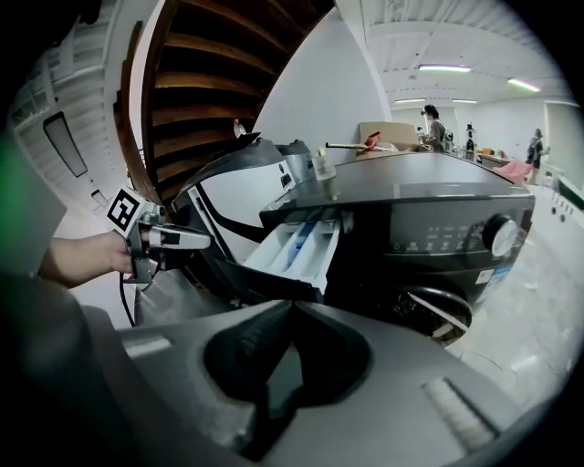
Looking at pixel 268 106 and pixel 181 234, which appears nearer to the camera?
pixel 181 234

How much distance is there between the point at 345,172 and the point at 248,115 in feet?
5.501

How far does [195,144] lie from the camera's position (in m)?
1.067

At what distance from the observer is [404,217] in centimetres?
16.7

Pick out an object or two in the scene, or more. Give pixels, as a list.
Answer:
- round silver dial (498, 235)

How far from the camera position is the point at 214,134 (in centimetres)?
122.1

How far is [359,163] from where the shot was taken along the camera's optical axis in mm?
504

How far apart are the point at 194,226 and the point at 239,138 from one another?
1.706 feet

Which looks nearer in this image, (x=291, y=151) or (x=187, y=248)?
(x=187, y=248)

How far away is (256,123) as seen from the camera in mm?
1454

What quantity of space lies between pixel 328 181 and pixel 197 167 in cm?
167.1

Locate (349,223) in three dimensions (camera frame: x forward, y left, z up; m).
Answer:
(0.219, -0.095, 0.016)

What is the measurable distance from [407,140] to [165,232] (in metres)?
1.715

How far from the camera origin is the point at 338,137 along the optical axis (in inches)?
50.86

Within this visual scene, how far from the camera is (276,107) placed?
1272 mm

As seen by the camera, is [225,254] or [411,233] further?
[225,254]

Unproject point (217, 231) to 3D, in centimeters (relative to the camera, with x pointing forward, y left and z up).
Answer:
(63.3, 36.9, 1.1)

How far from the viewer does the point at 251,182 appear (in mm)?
530
